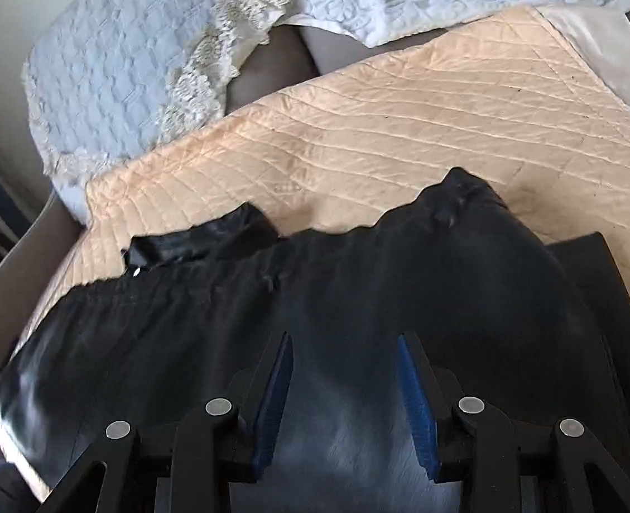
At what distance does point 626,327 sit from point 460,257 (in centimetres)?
8.6

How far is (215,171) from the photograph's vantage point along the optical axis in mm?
472

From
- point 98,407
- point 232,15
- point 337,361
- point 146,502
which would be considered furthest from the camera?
point 232,15

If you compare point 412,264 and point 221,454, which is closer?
point 221,454

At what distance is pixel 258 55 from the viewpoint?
46.2cm

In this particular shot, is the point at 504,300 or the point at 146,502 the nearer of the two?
the point at 146,502

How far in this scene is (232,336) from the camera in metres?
0.213

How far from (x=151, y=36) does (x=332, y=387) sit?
0.597 meters

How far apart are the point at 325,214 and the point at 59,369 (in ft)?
1.047

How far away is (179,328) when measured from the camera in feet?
0.778

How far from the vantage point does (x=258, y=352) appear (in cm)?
19.5

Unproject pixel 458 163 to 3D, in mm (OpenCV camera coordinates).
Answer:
(114, -75, 252)

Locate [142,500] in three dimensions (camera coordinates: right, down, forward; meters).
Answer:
(-0.041, 0.056, 0.058)

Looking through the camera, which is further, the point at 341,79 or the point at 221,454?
the point at 341,79

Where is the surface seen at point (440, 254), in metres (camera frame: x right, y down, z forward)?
(0.062, -0.001, 0.164)

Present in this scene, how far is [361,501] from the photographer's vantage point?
0.365ft

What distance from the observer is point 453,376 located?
3.42 inches

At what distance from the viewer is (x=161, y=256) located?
0.357 meters

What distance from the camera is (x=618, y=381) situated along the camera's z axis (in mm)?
82

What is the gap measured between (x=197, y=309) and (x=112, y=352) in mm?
95

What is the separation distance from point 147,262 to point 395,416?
0.310 meters

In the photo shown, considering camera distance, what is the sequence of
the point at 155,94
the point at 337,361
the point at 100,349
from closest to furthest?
the point at 337,361 < the point at 100,349 < the point at 155,94

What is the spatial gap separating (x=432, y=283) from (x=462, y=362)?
1.78 inches
